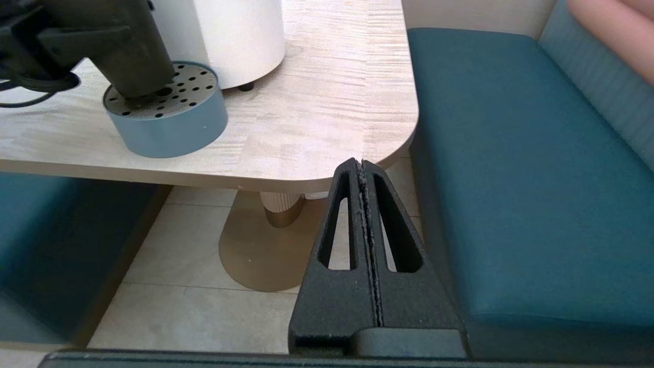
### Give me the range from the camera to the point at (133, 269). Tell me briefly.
From the viewpoint of this photo, the point at (133, 269) is 101.4 centimetres away.

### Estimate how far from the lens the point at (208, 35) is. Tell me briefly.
Measured from the camera, the point at (208, 35) is 36.8 centimetres away.

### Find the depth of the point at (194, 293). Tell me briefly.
The point at (194, 293) appears at a camera distance of 95.4 centimetres.

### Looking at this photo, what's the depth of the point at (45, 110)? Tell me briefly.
From where the picture was taken, the point at (45, 110) is about 39.0 centimetres away.

